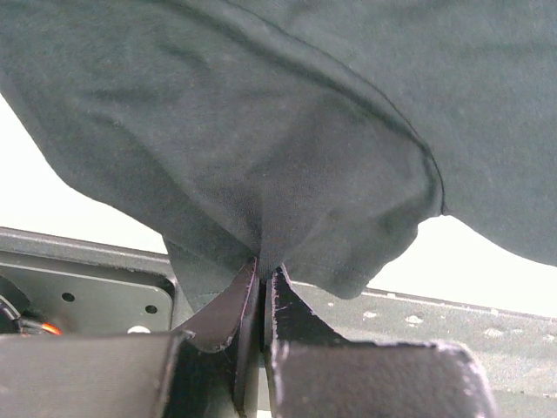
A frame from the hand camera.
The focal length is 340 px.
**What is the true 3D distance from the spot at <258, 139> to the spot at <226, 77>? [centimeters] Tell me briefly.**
roughly 2.6 cm

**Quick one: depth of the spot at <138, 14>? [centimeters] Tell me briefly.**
11.9 cm from the camera.

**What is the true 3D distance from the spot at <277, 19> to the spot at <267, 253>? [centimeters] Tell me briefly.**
Looks like 9.2 cm.

